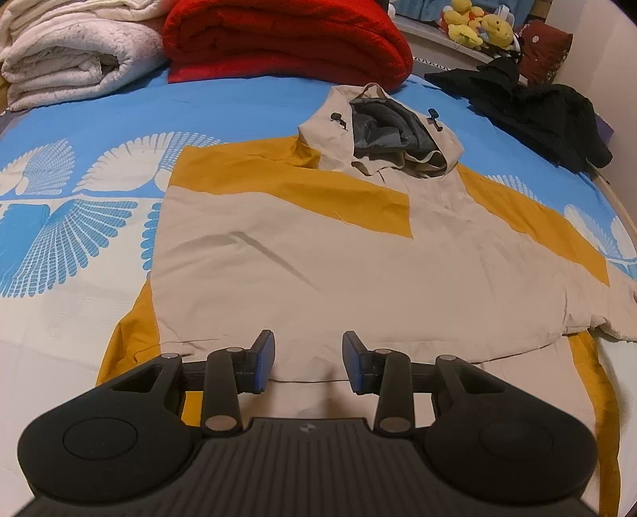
[request] For this image, determine the depth of the bed seen at (99, 119).
[reply] Maybe 42.3 centimeters.
[request] Could you estimate how far the surface at (240, 38) is from the camera?
[reply] Approximately 48.1 centimeters.
[request] Verify: the surface at (245, 177) has smaller depth from the camera than the surface at (277, 72).
[reply] Yes.
[request] Along the viewing direction, how far away is the surface at (534, 325)?
[reply] Close to 28.7 centimeters.
[request] More than 20 centimeters between the camera and the surface at (398, 286)?
[reply] Yes.
